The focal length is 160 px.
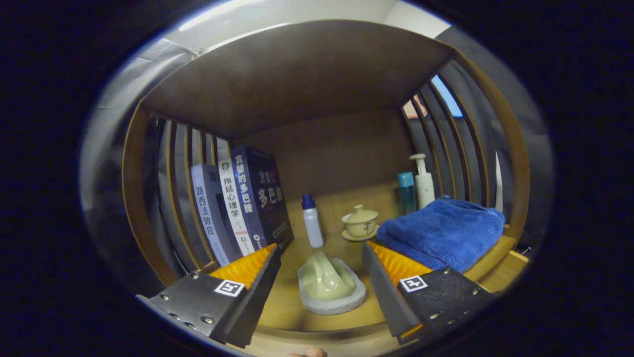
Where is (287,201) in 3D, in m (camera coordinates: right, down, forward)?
(-0.089, 0.049, 0.432)

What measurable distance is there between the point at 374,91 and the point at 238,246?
1.679ft

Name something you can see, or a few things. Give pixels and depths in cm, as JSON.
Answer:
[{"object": "countertop", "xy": [338, 249], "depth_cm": 31.4}]

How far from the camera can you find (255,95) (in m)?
0.257

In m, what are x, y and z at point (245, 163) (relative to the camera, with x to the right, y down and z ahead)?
(-0.141, -0.047, 0.280)

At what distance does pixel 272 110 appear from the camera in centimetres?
33.3

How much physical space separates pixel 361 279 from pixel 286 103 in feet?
1.343

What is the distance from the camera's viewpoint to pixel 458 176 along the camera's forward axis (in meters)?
0.245

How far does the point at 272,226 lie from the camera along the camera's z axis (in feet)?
1.048

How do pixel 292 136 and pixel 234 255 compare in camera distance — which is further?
pixel 292 136

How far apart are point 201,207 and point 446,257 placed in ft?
1.306

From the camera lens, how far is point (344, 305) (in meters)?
0.121

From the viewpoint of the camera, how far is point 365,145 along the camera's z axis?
42.5 centimetres

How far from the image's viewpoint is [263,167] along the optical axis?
346mm

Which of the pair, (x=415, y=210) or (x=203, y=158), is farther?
(x=415, y=210)

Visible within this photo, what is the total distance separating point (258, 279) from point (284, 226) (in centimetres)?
30.7

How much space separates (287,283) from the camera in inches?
8.16

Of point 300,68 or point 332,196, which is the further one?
point 332,196
